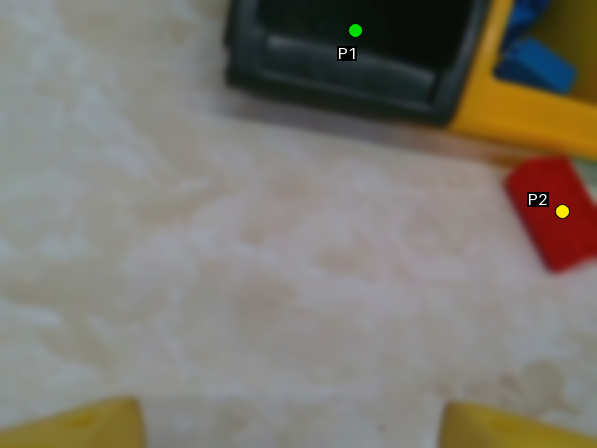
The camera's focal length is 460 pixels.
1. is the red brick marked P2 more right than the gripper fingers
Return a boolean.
true
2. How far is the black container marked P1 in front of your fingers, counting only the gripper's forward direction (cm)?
about 26.2 centimeters
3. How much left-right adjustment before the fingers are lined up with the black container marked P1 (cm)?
right: 4.1 centimeters
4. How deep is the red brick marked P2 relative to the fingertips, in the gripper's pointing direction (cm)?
about 16.5 centimeters
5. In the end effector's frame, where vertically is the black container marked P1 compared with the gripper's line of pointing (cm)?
up: 7.3 centimeters
